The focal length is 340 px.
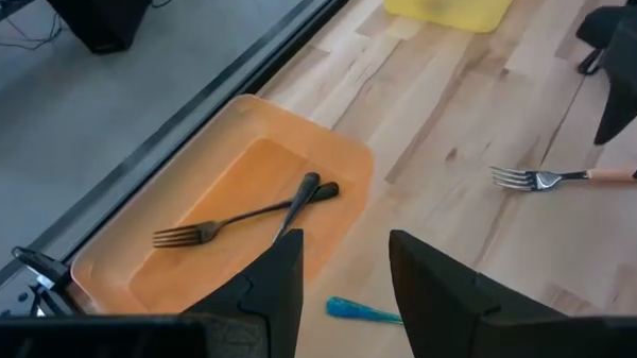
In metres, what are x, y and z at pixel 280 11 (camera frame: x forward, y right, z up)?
(2.156, -0.236, 1.049)

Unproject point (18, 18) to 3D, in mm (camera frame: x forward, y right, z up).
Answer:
(2519, -2213, 1183)

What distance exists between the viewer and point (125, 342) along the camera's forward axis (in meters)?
0.03

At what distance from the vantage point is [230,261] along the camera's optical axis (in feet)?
1.20

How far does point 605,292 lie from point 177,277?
1.326 ft

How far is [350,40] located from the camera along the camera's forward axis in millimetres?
524

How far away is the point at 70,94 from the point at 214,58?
93.6 cm

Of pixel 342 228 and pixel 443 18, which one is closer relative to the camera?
pixel 342 228

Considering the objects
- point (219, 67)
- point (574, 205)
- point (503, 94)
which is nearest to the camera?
point (574, 205)

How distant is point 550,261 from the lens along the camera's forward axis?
0.31m

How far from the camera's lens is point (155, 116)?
1863 millimetres

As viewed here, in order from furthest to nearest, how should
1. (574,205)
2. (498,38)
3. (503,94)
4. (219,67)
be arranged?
1. (219,67)
2. (498,38)
3. (503,94)
4. (574,205)

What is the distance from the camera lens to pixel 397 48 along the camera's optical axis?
0.50 metres

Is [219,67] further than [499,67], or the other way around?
[219,67]

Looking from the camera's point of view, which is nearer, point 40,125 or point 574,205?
point 574,205

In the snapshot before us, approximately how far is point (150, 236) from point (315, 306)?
200mm

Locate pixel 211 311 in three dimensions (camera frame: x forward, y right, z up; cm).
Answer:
(5.8, -1.8, -2.3)

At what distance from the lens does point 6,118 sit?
2.08 metres

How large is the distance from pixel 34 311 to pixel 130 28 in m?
2.37

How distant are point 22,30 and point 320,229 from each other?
326.1 cm

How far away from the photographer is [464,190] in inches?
14.33

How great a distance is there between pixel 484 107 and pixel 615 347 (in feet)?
1.41

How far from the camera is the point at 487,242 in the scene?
13.05 inches
